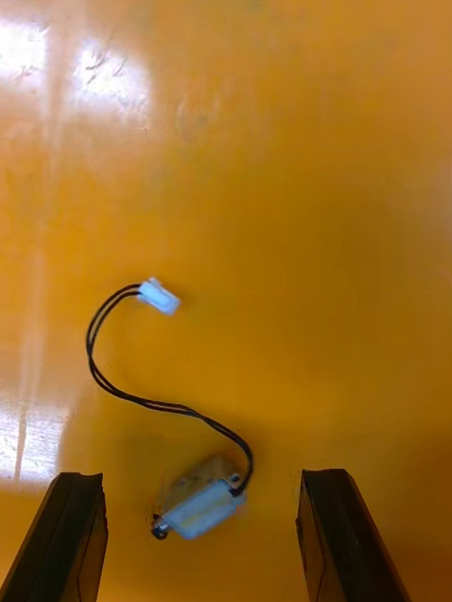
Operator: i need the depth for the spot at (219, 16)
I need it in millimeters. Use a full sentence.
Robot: In this image, the depth of the spot at (219, 16) is roughly 83 mm.
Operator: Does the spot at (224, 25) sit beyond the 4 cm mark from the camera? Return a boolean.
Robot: true
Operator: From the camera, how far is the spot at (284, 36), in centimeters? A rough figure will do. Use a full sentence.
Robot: The depth of the spot at (284, 36) is 8 cm.
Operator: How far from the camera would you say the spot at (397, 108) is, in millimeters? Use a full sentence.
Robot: The camera sees the spot at (397, 108) at a depth of 91 mm.
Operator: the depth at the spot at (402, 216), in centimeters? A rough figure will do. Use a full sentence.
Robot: The estimated depth of the spot at (402, 216) from the camera is 10 cm.
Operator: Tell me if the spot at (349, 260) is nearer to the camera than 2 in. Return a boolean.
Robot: false
